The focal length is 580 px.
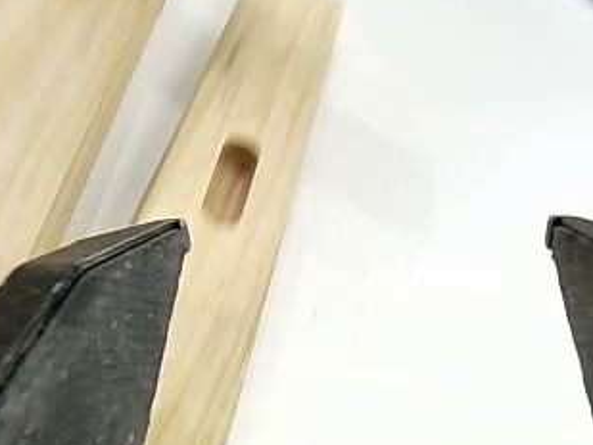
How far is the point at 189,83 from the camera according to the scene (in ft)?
0.644

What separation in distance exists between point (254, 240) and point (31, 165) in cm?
5.3

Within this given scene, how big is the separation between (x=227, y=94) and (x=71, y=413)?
122 millimetres

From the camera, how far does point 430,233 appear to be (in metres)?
0.206

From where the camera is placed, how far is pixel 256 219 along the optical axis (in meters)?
0.156

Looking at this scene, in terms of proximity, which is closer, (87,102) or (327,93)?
(87,102)

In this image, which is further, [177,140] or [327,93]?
[327,93]

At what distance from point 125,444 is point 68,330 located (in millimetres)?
23

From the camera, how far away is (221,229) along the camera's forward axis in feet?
0.492

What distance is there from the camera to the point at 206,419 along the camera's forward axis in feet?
0.407

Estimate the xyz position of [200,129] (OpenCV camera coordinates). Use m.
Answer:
(-0.026, -0.026, 0.166)

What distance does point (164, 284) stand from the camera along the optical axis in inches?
3.72

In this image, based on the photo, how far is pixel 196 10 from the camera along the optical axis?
21.5 centimetres

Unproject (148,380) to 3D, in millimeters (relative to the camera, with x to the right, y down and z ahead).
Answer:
(-22, 24, 92)

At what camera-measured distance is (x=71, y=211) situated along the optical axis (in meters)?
0.148

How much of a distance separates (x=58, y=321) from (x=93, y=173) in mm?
107

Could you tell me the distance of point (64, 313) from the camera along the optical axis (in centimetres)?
6.8

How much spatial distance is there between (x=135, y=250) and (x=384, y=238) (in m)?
0.125

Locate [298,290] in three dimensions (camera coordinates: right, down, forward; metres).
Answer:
(0.001, 0.020, 0.174)

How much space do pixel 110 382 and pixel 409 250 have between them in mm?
135
